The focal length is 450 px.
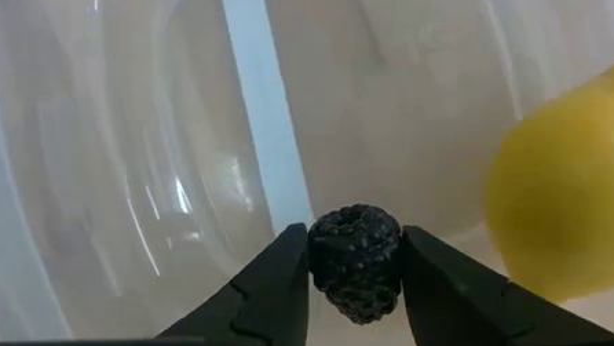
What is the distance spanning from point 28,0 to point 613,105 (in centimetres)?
16.5

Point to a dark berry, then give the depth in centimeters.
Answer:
[354, 261], 9.5 centimeters

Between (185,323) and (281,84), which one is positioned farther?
(281,84)

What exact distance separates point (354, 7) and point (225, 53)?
42 millimetres

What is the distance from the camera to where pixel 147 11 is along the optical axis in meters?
0.139

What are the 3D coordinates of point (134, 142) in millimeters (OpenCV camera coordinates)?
(-53, -9, 138)

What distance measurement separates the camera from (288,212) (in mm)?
134

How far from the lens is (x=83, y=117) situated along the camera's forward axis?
139 mm

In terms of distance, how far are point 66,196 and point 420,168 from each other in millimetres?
108

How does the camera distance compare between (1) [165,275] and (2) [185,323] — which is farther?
(1) [165,275]

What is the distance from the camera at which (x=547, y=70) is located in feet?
0.449

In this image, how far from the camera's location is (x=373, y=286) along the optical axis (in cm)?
9.6

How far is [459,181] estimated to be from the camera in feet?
0.440

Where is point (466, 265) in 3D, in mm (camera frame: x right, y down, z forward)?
(29, 17, 80)

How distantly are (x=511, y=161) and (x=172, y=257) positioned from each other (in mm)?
99

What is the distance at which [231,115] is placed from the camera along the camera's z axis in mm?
136

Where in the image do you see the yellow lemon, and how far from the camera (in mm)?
(587, 195), 93 mm

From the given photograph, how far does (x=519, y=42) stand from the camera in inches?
5.41
